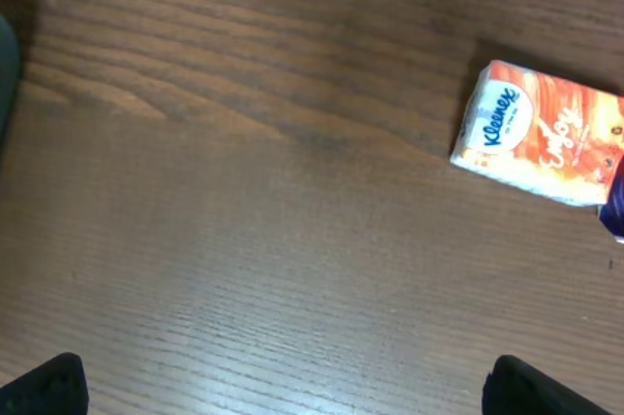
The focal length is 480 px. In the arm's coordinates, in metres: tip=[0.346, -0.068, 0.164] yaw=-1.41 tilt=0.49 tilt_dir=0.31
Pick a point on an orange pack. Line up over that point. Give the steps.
Orange pack: at (545, 134)
Going straight down, the gripper lands at: (304, 281)
Error right in the picture ≈ 0.117 m
Error up in the picture ≈ 0.077 m
Picture right, in the arm's axes = (cos(yaw), sin(yaw)) = (cos(-1.41), sin(-1.41)) = (0.160, -0.987)
Picture up, in the arm's axes = (-sin(yaw), cos(yaw)) = (0.987, 0.160)
Move = error right × picture right + error up × picture up = 0.117 × (0.160, -0.987) + 0.077 × (0.987, 0.160) = (0.095, -0.103) m
New position = tip + move = (0.346, -0.068) + (0.095, -0.103) = (0.441, -0.171) m
Distance to move = √(0.095² + (-0.103)²) = 0.140 m
Lined up before moving (within 0.02 m)? 0.140 ≥ 0.02, so no
